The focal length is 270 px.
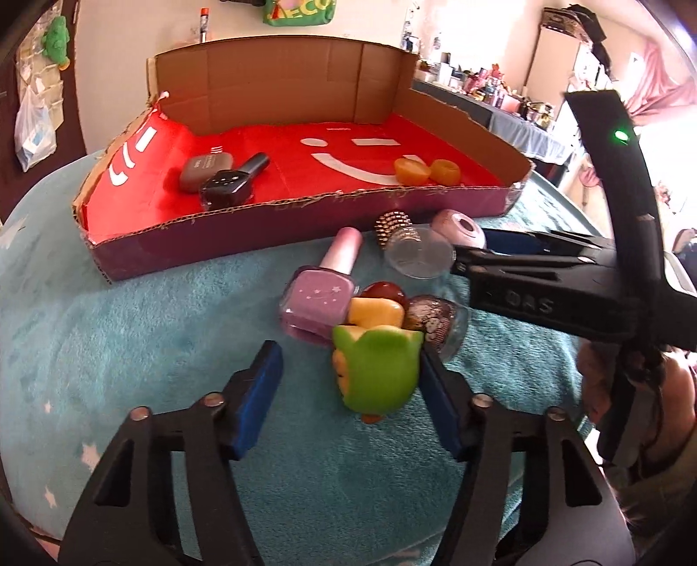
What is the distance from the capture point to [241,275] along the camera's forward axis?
0.150m

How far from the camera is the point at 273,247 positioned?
169 mm

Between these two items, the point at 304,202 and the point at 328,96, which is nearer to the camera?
the point at 304,202

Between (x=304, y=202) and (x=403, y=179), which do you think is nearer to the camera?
(x=304, y=202)

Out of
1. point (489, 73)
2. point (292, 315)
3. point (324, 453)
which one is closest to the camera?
point (324, 453)

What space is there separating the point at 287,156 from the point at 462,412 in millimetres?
269

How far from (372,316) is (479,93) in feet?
6.094

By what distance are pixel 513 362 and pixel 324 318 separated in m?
0.115

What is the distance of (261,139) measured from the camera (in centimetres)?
28.1

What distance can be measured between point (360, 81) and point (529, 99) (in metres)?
2.260

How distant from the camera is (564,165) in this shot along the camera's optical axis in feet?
4.548

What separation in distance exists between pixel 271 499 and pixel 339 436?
41mm

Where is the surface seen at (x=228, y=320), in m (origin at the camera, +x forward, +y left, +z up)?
(0.130, 0.061, -0.022)

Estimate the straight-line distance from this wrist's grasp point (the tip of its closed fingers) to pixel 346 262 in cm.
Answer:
4.8

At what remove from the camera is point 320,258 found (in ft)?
0.554

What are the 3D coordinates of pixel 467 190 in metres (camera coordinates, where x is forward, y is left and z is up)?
(0.180, -0.091, 0.066)

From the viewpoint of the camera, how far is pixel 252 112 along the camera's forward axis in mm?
298

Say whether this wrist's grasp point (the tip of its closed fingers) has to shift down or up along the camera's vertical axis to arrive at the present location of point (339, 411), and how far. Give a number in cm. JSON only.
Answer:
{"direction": "down", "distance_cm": 2.3}

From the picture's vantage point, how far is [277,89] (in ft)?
0.940

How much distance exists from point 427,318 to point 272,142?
269 mm

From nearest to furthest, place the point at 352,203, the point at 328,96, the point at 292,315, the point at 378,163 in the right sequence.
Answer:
the point at 292,315 → the point at 352,203 → the point at 378,163 → the point at 328,96

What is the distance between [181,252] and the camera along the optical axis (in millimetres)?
136

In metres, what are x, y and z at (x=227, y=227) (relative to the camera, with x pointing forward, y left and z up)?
(0.134, 0.064, 0.027)

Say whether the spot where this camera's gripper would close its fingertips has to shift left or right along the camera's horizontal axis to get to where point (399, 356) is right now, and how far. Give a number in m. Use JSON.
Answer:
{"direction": "right", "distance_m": 0.019}

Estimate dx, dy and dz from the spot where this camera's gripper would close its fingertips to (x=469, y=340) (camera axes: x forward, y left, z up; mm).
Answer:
(11, -72, -1)

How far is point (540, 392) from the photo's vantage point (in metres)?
0.118

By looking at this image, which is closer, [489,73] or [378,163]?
[378,163]
